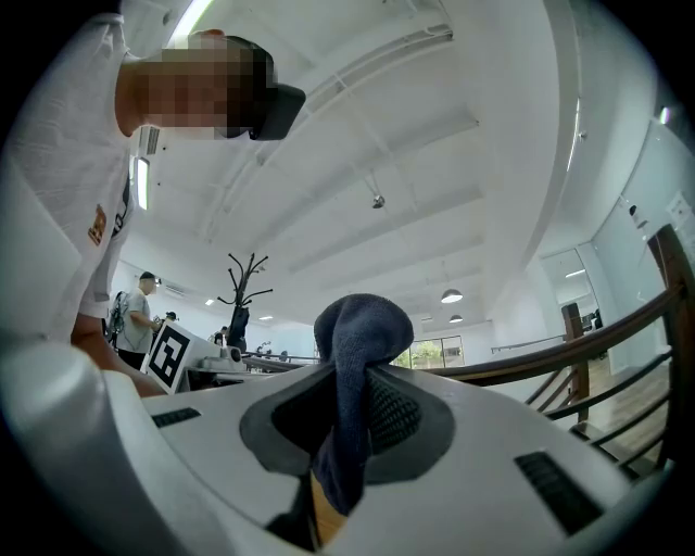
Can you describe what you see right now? I see a dark blue piece of fabric, possibly a sock, held up close in front of me in a bright white room, with a person in a white shirt and a dark cap on the left, a coat rack behind, and a wooden railing on the right.
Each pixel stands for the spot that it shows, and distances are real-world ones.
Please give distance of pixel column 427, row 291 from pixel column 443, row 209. The distance is about 3.2 metres.
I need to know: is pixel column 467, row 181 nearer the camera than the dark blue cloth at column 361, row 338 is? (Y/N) N.
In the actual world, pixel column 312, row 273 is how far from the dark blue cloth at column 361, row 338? About 5.4 metres apart.
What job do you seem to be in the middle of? It looks like a dark blue piece of fabric, perhaps a sock, is being handled with the gripper.
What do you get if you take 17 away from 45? 28
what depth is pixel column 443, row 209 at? Estimated at 3.2 metres.
